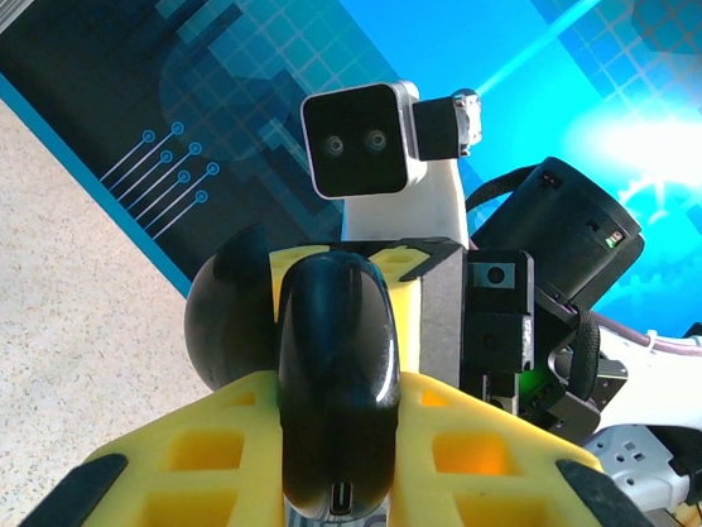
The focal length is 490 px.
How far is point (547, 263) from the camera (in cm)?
22.3
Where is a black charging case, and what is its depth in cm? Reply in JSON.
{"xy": [335, 350], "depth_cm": 7.2}
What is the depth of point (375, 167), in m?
0.186
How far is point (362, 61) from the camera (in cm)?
65.6
